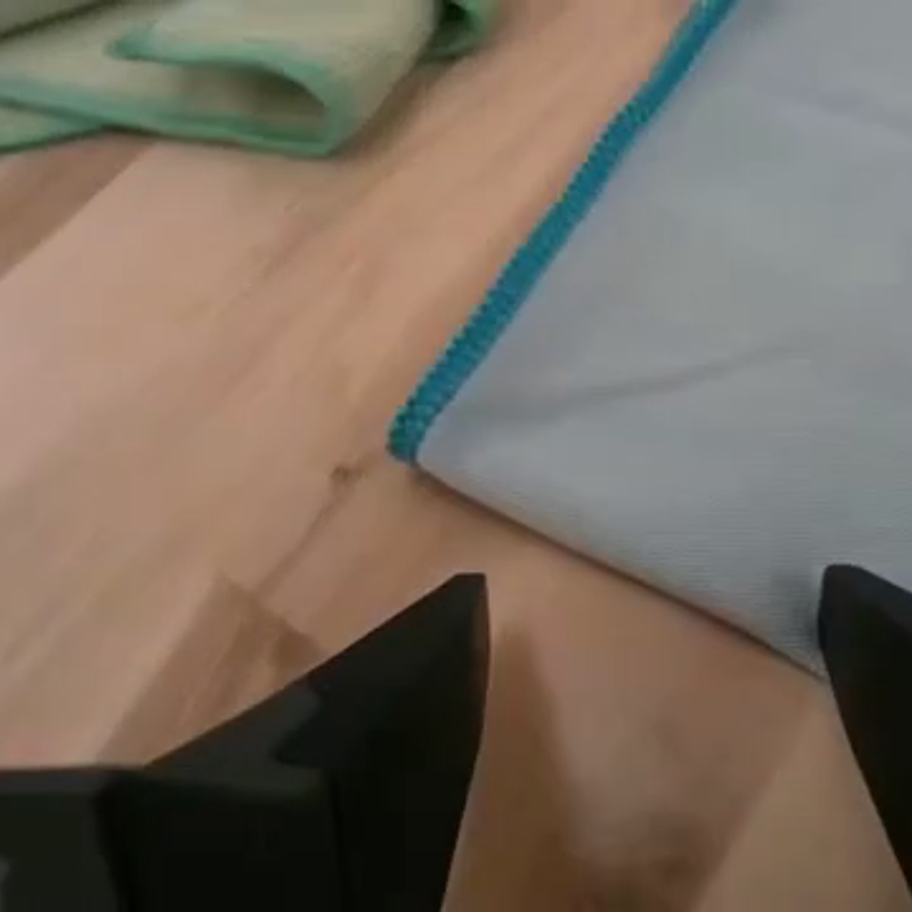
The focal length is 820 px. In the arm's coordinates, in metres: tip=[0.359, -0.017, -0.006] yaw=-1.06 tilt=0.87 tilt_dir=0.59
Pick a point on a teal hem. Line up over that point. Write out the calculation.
Teal hem: at (469, 350)
Spot straight below the gripper: (652, 619)
Error right in the image ≈ -0.028 m
Error up in the image ≈ 0.047 m
Image right, in the arm's axes = (cos(yaw), sin(yaw)) = (cos(-1.06), sin(-1.06)) = (0.489, -0.872)
Image up, in the arm's axes = (-sin(yaw), cos(yaw)) = (0.872, 0.489)
Move = error right * image right + error up * image up = -0.028 * (0.489, -0.872) + 0.047 * (0.872, 0.489) = (0.027, 0.047) m
New position = tip + move = (0.359, -0.017) + (0.027, 0.047) = (0.386, 0.030) m
Distance to move = sqrt(0.027^2 + 0.047^2) = 0.054 m
Lined up already (within 0.02 m)? 0.054 >= 0.02, so no
